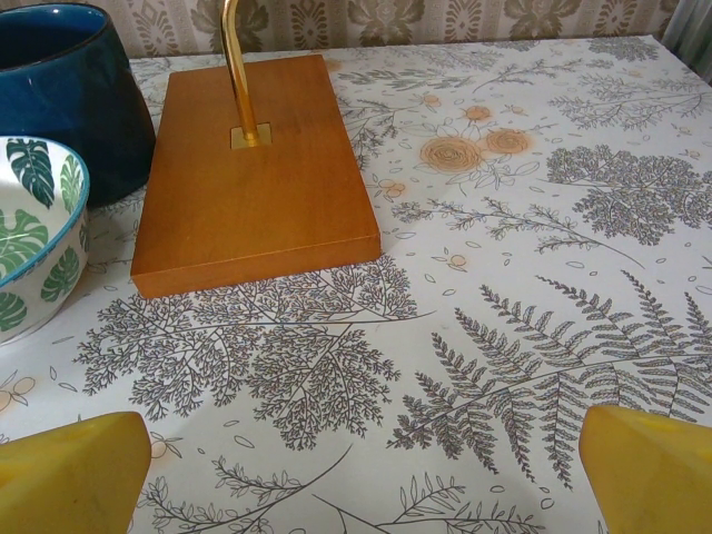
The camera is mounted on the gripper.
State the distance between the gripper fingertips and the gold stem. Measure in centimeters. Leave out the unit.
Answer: 21.5
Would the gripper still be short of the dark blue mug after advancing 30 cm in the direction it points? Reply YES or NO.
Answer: NO
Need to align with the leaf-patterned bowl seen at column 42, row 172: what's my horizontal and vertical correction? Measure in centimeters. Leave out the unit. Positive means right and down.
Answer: [-15.8, -2.3]
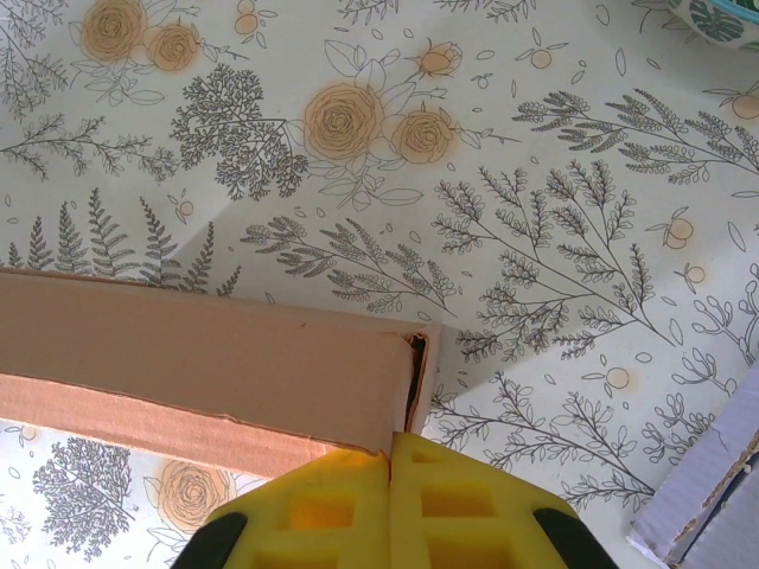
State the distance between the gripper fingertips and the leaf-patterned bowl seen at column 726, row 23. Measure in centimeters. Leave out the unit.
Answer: 18.8
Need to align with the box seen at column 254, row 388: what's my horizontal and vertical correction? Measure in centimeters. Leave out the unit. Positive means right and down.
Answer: [-3.1, -0.5]
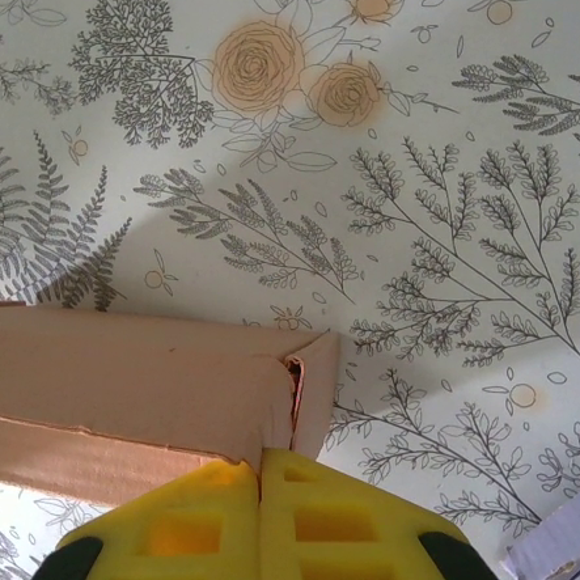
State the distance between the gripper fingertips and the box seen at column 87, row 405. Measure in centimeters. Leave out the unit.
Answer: 3.5
